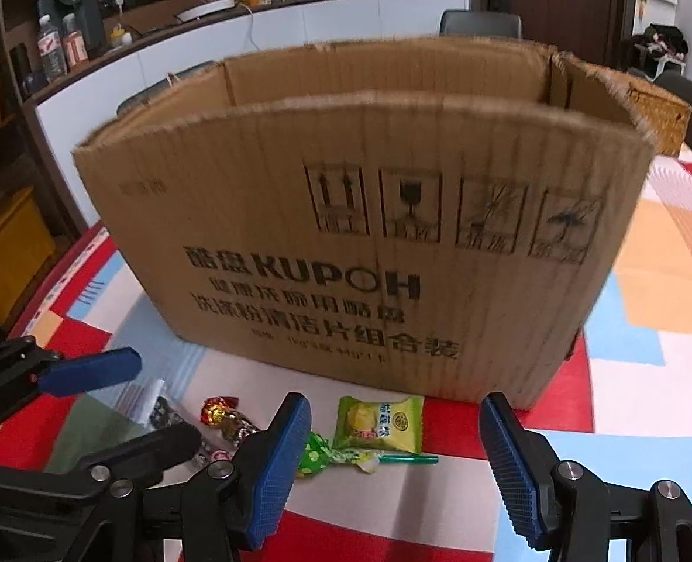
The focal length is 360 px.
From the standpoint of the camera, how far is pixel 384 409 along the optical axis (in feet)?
0.548

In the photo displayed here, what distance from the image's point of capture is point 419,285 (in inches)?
4.60

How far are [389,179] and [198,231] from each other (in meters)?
0.083

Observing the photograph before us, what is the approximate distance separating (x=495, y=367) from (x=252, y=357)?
139 millimetres

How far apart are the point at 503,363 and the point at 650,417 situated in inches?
4.55

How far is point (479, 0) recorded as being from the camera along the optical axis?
57.88 inches

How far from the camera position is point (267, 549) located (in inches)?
5.35

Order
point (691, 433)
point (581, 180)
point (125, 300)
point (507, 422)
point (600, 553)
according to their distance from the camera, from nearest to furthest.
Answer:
point (600, 553), point (581, 180), point (507, 422), point (691, 433), point (125, 300)

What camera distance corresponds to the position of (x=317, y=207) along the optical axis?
107 mm

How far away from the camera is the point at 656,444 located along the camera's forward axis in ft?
0.417

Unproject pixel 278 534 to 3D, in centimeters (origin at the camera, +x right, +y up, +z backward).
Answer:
(-3.7, -12.0, -14.1)

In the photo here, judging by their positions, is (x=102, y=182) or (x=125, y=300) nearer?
(x=102, y=182)

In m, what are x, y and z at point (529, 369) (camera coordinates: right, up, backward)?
(0.075, -0.036, -0.132)

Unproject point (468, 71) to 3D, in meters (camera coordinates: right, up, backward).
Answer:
(0.068, 0.126, -0.179)

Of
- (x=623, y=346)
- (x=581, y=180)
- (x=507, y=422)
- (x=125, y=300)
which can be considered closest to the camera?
(x=581, y=180)

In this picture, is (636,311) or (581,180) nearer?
(581,180)

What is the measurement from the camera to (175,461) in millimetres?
117

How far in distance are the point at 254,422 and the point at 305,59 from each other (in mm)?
227

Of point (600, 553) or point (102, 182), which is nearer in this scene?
point (600, 553)

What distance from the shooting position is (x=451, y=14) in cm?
126.3

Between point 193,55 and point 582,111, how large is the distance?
137.7 cm

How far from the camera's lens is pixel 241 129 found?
0.094 m

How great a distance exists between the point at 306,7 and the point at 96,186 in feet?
6.781
